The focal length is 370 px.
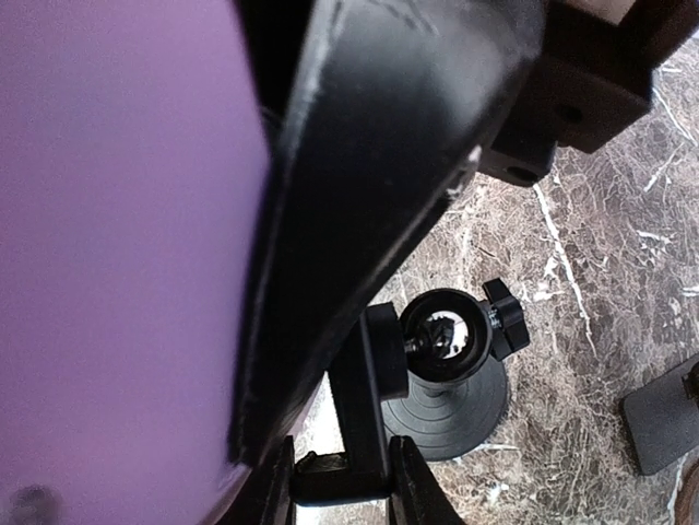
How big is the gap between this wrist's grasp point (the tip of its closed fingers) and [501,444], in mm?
208

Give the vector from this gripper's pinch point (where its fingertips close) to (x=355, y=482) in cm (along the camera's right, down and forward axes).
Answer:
(0.3, -0.3, -1.9)

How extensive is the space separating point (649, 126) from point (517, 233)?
0.811ft

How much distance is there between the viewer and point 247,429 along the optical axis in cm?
5.4

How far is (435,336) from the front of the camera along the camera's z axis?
0.333 ft

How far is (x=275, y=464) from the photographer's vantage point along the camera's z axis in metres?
0.077

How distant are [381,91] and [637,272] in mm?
347

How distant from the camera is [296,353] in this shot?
1.85 inches

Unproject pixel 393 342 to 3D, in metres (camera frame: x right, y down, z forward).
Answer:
(0.014, 0.020, 0.092)

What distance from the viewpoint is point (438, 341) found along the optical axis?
10.1cm

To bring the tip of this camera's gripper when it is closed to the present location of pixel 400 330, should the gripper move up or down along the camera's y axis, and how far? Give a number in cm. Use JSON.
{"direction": "up", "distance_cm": 3.5}

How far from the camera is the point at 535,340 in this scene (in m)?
0.267

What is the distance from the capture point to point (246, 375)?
0.050 metres

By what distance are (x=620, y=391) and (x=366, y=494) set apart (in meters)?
0.270

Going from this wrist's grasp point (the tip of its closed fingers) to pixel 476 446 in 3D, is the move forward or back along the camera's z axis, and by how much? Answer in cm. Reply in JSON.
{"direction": "forward", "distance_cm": 14.8}

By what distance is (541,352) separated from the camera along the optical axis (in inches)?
10.31

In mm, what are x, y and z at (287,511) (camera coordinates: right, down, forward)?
(-13, 63, 81)

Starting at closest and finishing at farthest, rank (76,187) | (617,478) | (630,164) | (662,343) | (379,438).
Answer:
(76,187) → (379,438) → (617,478) → (662,343) → (630,164)

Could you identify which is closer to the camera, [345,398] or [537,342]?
[345,398]

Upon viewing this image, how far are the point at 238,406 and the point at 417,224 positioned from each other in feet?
0.119

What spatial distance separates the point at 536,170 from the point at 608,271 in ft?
0.909

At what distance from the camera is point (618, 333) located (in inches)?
9.72

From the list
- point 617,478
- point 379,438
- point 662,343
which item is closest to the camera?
point 379,438

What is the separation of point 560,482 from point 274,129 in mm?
303

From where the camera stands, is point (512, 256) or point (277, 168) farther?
point (512, 256)

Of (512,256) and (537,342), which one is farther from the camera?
(512,256)

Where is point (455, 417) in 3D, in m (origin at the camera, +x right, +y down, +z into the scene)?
(0.087, 0.115, 0.256)
